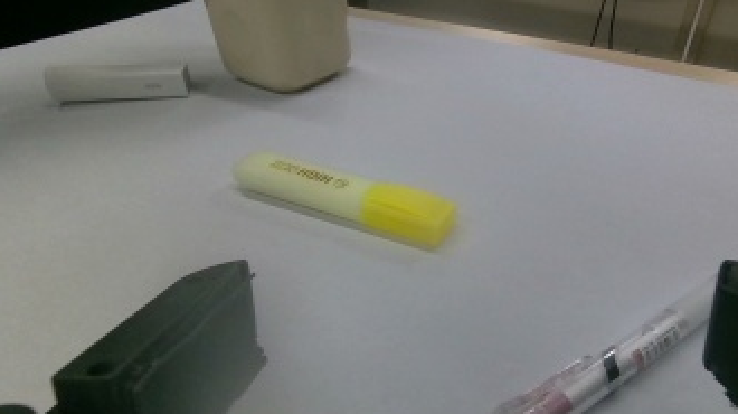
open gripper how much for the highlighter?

~2.3 centimeters

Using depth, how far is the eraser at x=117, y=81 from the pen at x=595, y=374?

~36.7 centimeters

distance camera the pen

~15.9 centimeters

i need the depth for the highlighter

~23.1 centimeters

